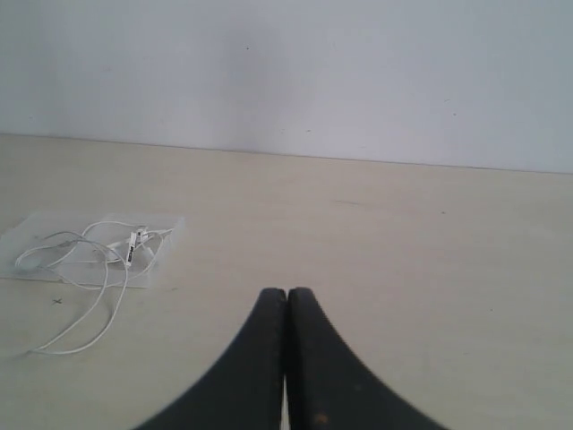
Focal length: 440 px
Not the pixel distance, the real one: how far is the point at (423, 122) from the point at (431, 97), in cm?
4 cm
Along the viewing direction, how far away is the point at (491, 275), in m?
0.45 m
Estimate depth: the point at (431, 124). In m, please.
0.64 m
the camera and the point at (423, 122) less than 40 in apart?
Yes
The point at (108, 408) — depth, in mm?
321 mm
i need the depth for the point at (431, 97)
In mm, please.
623 mm
